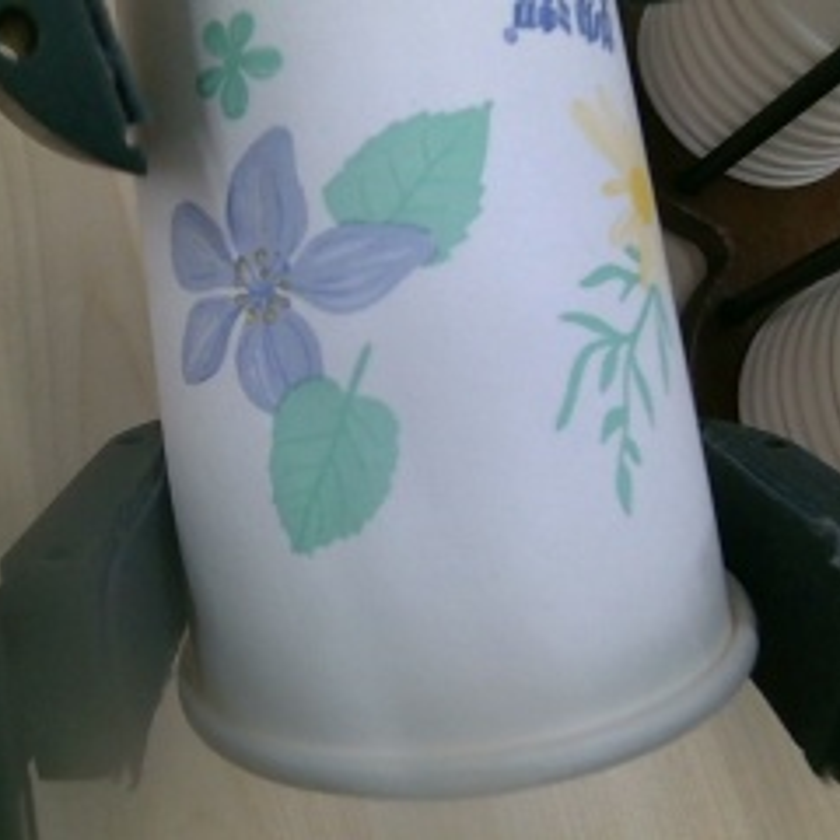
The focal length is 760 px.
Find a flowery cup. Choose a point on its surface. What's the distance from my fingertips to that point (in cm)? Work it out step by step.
Where the fingertips would meet: pixel (433, 463), depth ~ 11.2 cm
Flowery cup: pixel (421, 404), depth ~ 5.5 cm
Forward = object depth - fingertip depth = 5.5 - 11.2 = -5.7 cm
Right of the fingertips ~ -0.5 cm
Down from the fingertips ~ -0.8 cm
Total distance = sqrt(forward**2 + right**2 + down**2) = sqrt((-5.7)**2 + (-0.5)**2 + (-0.8)**2) = 5.8 cm
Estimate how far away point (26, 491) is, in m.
0.173
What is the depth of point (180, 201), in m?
0.059
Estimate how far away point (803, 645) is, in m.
0.070
